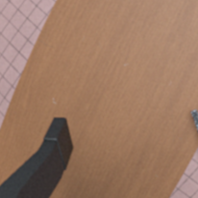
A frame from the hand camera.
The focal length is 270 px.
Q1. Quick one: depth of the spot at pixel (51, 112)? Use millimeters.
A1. 320

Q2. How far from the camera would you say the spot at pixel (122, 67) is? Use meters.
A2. 0.295

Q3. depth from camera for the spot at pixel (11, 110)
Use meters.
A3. 0.334

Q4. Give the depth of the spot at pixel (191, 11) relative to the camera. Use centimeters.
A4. 27.1

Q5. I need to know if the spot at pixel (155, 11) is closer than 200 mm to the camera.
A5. no

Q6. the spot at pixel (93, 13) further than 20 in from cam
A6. no

